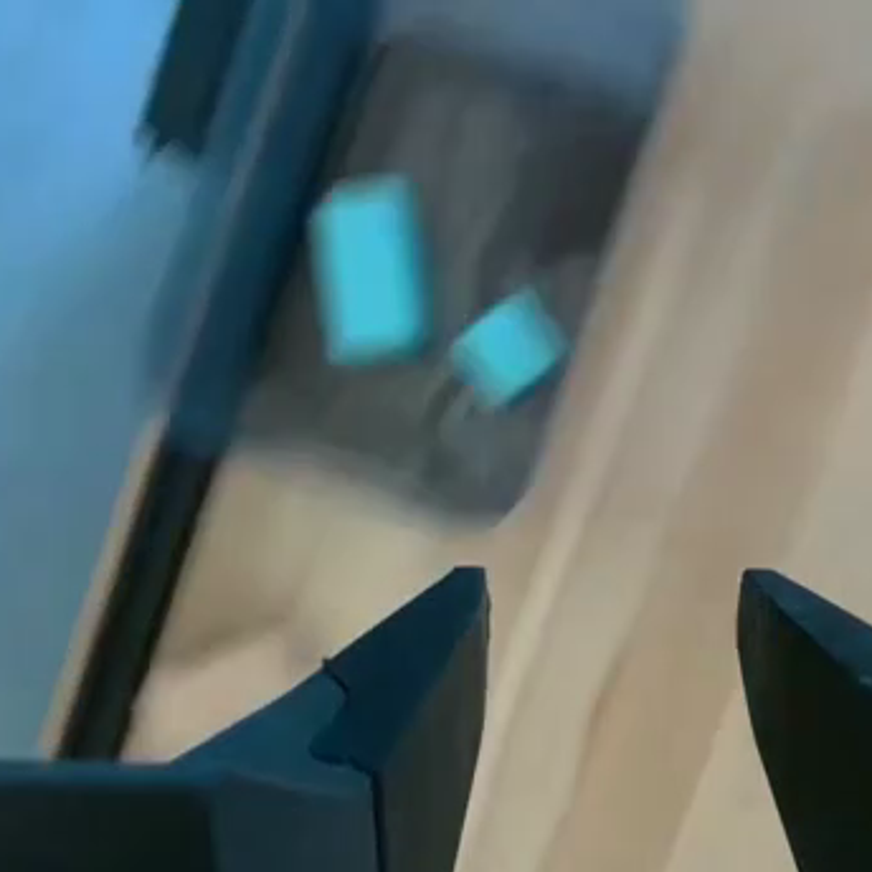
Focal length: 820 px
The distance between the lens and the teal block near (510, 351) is 12.6 inches.
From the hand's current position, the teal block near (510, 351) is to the left.
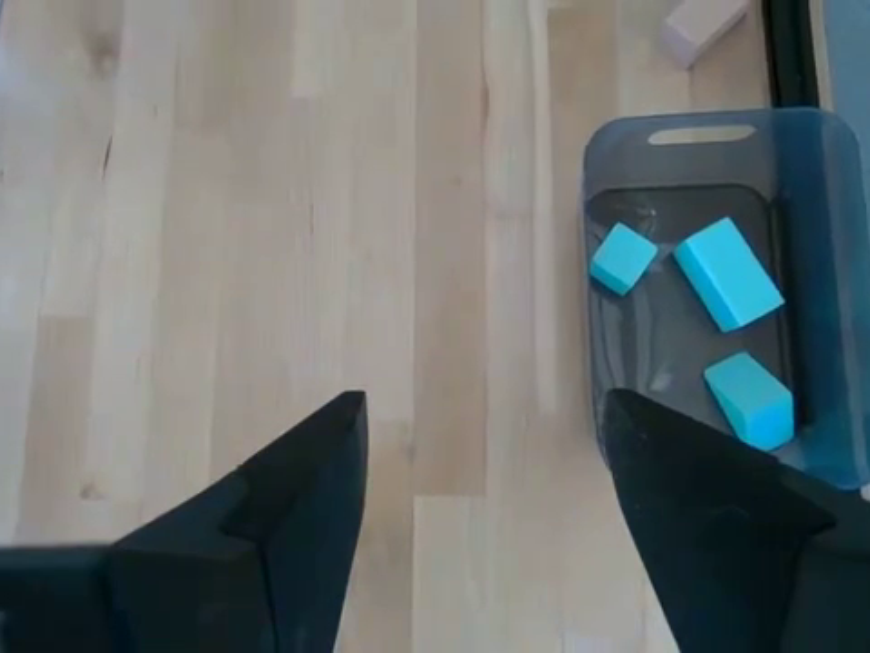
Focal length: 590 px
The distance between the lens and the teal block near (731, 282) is 13.7 inches.
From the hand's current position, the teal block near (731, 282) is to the right.
